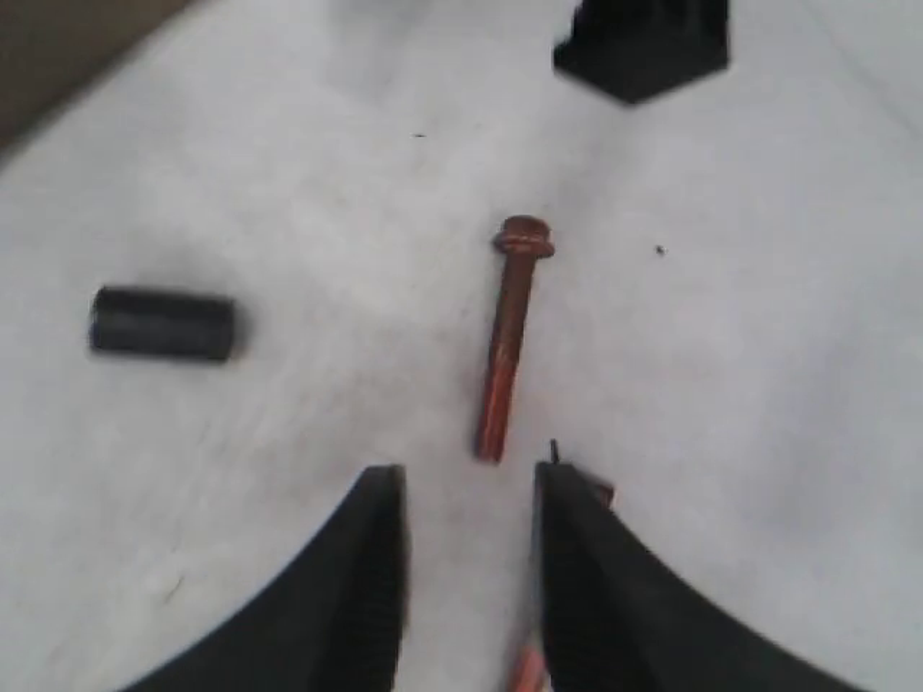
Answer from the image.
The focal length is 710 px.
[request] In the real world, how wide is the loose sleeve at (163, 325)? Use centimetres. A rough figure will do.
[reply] Approximately 2 centimetres.
